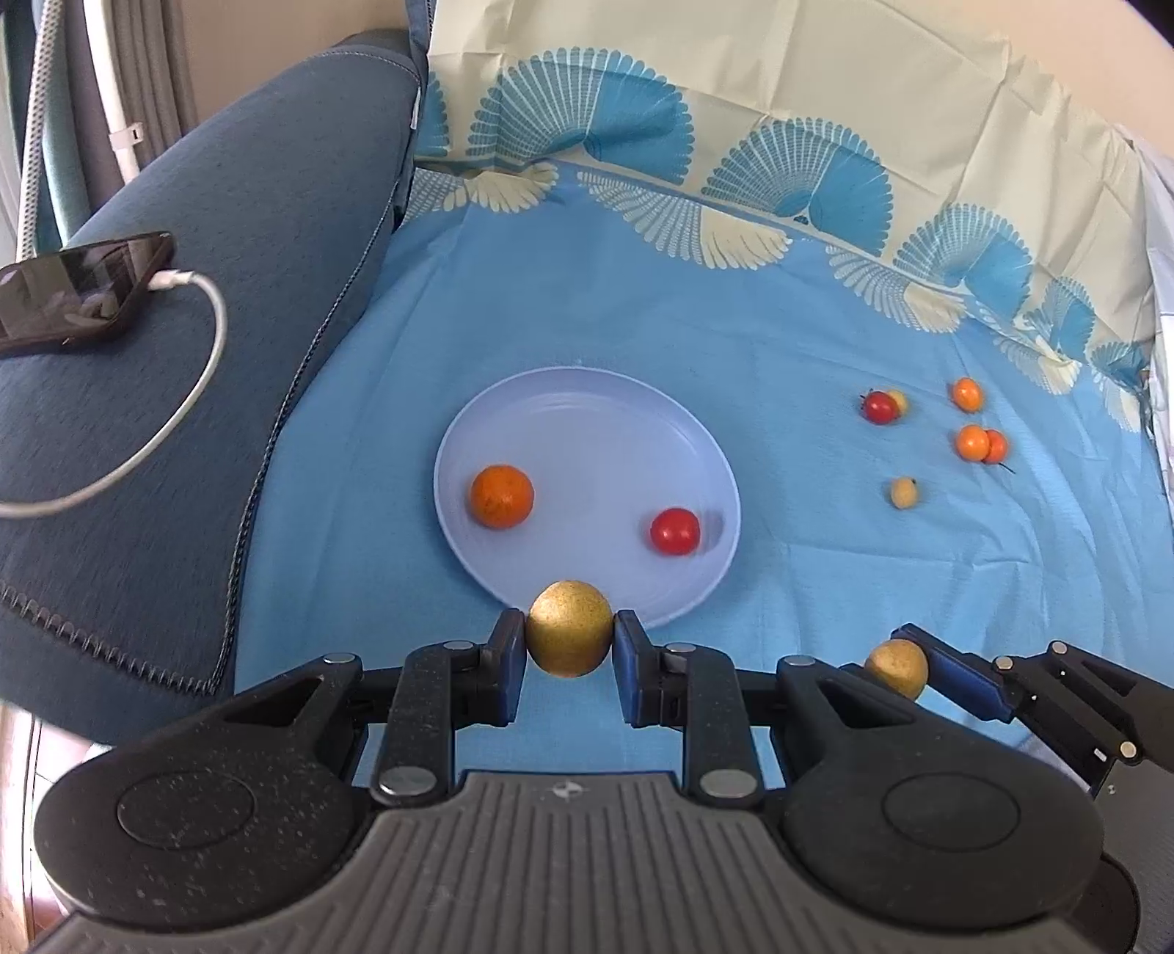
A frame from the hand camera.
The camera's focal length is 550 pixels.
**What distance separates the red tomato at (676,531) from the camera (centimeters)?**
About 32.2 centimeters

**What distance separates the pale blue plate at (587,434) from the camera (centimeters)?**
About 36.6 centimeters

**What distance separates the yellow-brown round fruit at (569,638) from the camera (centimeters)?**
About 12.9 centimeters

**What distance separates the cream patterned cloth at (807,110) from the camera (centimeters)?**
About 47.0 centimeters

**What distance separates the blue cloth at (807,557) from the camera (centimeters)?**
About 35.4 centimeters

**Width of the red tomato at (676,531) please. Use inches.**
About 1.3 inches

